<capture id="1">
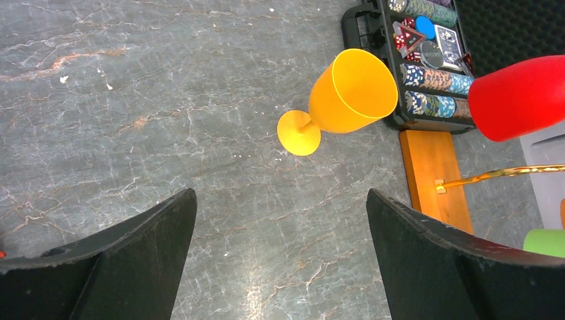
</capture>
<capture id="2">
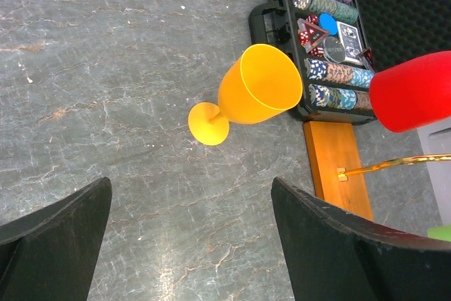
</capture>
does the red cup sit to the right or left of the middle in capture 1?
right
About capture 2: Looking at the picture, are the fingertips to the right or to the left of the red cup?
left
